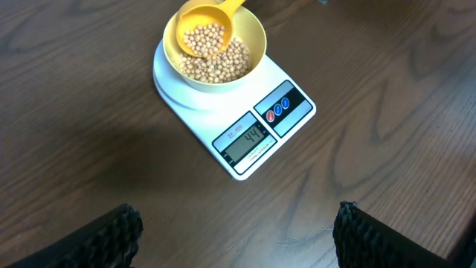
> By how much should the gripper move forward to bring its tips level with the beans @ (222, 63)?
247 mm
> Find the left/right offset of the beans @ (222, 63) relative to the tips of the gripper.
left: 22 mm
